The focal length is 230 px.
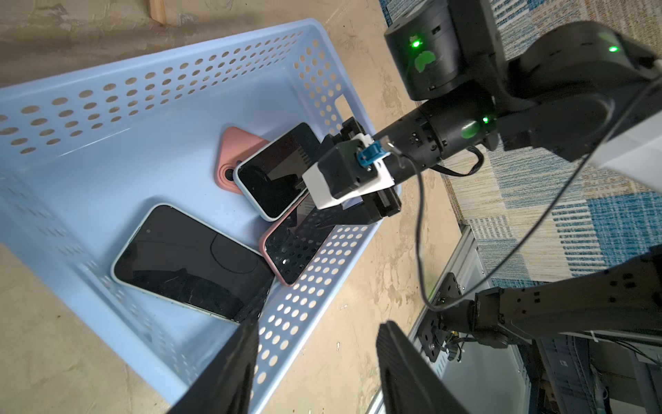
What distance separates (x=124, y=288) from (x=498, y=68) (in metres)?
0.33

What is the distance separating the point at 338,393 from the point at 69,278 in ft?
1.07

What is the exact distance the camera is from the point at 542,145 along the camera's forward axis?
0.548ft

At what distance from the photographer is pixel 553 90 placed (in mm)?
157

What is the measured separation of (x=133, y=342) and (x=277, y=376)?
4.21 inches

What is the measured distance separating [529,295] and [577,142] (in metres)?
0.34

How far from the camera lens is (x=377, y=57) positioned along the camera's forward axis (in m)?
0.53

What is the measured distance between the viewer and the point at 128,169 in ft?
0.70

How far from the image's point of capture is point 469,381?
1.723 feet

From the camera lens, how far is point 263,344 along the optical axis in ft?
0.75

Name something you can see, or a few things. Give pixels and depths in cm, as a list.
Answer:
- phones (194, 258): 22.8 cm

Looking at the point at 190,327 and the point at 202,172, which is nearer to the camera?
the point at 190,327

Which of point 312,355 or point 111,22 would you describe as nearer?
point 111,22

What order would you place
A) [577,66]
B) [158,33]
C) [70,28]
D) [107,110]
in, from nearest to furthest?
1. [577,66]
2. [107,110]
3. [70,28]
4. [158,33]

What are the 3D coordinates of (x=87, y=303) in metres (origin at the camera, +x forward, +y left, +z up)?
(0.131, 0.132, -0.055)

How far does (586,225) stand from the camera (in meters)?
0.51

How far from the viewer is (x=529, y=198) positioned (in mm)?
562

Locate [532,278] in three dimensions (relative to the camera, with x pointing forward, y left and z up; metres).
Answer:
(0.620, -0.569, -0.194)
